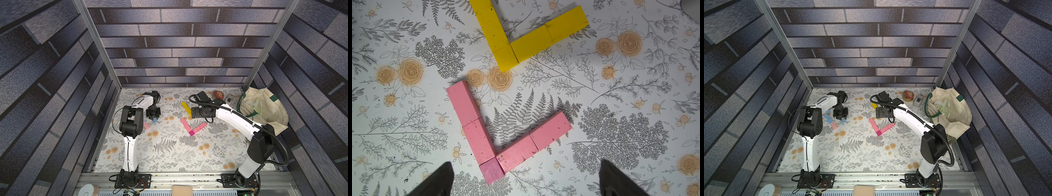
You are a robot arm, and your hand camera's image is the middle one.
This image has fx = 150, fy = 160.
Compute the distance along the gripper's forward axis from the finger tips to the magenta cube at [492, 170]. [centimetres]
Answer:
8.6 centimetres.
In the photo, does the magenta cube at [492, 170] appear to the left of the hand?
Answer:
Yep.
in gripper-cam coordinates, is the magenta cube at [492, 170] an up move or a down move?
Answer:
Down.
